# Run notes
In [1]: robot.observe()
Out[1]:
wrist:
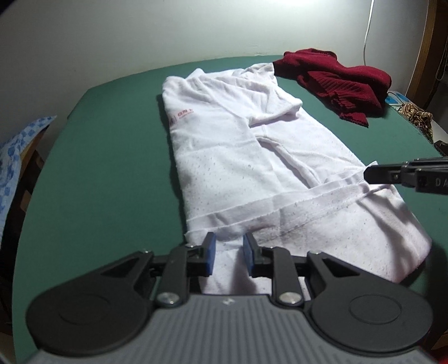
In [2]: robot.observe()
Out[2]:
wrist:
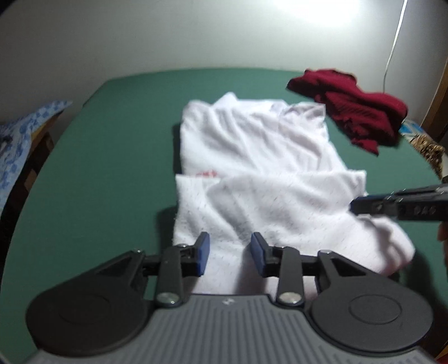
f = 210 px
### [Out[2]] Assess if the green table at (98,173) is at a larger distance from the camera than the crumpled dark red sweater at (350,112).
No.

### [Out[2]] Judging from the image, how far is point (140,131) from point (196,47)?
38.9 cm.

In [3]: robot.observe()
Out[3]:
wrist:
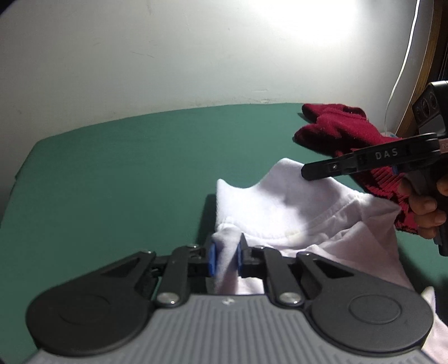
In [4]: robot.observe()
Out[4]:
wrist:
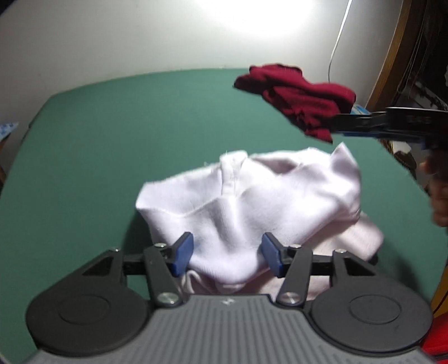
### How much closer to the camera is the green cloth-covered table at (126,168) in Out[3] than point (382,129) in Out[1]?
6.0 cm.

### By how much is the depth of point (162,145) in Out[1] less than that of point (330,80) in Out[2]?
13.2 cm.

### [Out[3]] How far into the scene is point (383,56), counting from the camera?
56.0 cm.

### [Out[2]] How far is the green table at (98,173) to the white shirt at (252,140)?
21.6 cm.

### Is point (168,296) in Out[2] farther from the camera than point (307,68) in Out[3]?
No.

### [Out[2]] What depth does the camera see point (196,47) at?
51.9 cm.

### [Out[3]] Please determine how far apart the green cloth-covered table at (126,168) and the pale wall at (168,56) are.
24.4 cm.

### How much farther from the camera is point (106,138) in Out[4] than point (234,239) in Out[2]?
12.6 cm.

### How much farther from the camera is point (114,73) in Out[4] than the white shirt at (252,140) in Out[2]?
20.1 cm.

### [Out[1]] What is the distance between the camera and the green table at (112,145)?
28.4 cm.

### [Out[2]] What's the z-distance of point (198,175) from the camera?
22.1 cm.

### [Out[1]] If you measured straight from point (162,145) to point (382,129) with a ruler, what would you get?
40.3 cm.

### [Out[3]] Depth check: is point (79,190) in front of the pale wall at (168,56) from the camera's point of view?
Yes.

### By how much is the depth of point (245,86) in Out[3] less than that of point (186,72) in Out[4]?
9.7 cm.

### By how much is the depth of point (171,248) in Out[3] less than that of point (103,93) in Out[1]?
25.0 cm.

